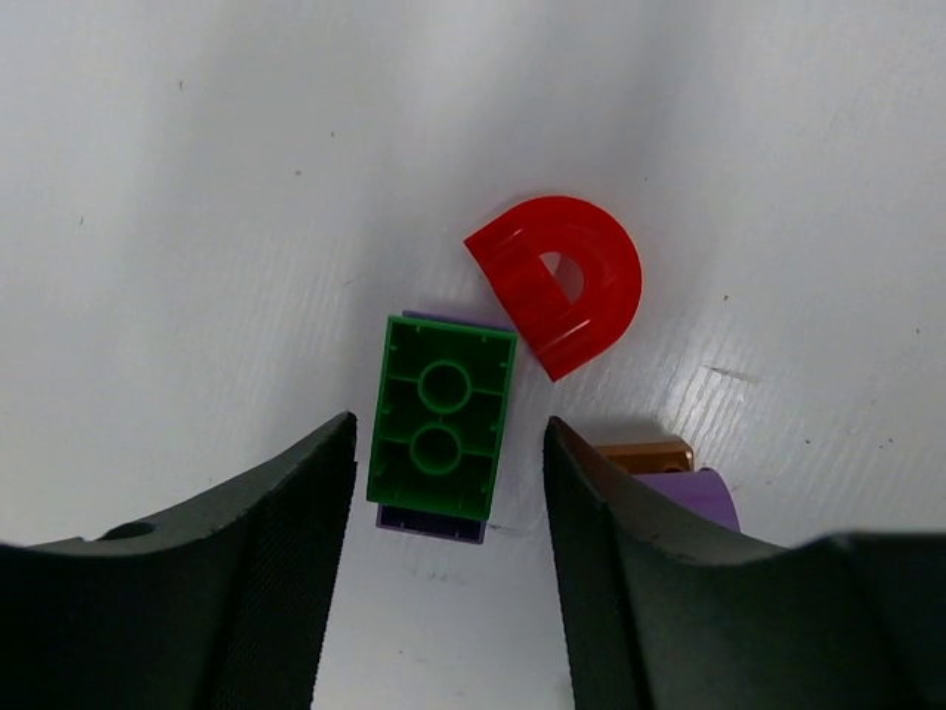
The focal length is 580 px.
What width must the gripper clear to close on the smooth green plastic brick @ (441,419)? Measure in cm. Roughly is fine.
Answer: 3 centimeters
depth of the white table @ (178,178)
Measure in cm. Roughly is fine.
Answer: 18 centimeters
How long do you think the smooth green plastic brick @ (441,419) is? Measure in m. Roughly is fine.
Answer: 0.05 meters
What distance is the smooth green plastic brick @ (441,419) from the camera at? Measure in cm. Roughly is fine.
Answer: 15 centimeters
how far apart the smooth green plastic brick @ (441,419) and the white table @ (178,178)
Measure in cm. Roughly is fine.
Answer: 11 centimeters
